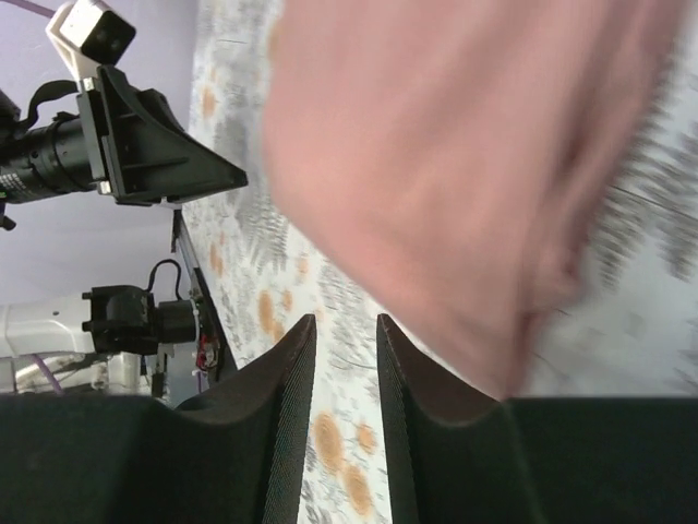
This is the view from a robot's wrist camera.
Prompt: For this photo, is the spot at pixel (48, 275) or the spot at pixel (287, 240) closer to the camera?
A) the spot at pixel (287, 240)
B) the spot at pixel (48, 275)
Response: A

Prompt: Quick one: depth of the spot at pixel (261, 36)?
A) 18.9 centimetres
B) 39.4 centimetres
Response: B

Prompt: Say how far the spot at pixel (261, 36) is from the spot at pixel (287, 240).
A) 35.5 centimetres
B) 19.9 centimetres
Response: B

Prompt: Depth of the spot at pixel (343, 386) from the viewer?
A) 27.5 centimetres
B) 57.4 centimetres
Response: A

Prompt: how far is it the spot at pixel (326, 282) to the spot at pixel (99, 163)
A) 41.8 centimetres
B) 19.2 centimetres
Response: B

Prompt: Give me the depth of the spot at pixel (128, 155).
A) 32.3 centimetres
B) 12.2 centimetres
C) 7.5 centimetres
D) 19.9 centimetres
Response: A

